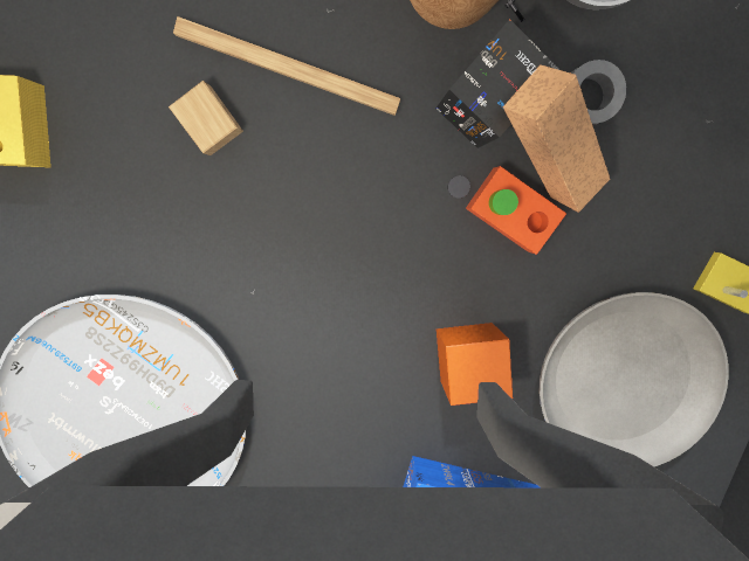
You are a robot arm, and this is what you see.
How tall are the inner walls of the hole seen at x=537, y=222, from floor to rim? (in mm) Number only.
16
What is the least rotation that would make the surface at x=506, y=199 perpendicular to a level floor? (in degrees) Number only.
90
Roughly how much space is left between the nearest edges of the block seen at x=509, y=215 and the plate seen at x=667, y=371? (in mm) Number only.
74
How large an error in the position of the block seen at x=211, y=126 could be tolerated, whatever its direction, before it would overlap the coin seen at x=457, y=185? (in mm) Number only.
200
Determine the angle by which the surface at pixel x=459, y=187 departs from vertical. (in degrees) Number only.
90
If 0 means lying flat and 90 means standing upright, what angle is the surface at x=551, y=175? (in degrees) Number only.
90
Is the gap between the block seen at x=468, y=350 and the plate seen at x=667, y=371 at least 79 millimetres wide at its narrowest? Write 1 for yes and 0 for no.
0
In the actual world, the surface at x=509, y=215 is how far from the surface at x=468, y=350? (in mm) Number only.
130
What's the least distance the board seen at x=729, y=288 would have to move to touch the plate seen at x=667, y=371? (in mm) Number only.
22
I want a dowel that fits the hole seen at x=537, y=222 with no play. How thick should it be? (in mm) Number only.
20
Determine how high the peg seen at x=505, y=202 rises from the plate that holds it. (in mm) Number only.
13
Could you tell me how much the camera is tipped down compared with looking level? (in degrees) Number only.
80
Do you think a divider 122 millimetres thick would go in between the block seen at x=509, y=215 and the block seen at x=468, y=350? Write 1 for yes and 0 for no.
0
